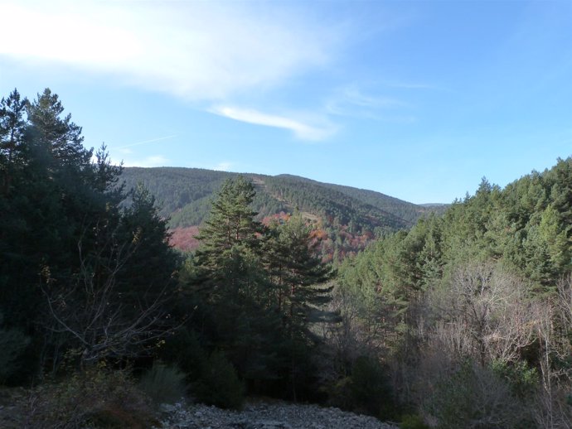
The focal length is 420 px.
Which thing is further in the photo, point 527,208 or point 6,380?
point 527,208

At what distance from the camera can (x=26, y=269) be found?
585 inches

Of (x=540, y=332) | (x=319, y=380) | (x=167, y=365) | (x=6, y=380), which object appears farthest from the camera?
(x=319, y=380)

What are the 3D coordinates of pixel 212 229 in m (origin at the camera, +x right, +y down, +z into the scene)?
(-5.51, 1.15, 31.67)

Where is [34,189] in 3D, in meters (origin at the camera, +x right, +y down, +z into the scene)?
(-8.79, -0.88, 14.74)

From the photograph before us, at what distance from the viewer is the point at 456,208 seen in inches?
2251

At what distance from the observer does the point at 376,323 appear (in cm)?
4497

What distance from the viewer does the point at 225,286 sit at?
1064 inches

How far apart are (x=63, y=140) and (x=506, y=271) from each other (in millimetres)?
29870

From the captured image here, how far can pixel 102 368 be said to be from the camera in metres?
10.7

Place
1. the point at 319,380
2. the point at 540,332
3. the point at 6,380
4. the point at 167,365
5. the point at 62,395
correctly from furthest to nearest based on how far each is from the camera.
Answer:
the point at 319,380 > the point at 540,332 > the point at 167,365 > the point at 6,380 > the point at 62,395

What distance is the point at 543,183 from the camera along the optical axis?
161 feet

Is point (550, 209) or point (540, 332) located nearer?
point (540, 332)

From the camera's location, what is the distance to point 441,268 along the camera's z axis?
41.0 m

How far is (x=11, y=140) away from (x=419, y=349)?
3159 centimetres

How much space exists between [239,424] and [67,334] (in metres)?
7.15

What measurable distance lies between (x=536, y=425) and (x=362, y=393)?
48.9 feet

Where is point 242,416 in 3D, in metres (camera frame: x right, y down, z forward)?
(-1.94, 9.02, 18.86)

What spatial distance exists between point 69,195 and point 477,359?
76.0 feet

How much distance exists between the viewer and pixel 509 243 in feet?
110

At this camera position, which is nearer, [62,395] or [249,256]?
[62,395]

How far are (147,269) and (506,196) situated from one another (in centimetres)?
4419

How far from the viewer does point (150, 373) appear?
51.5 feet
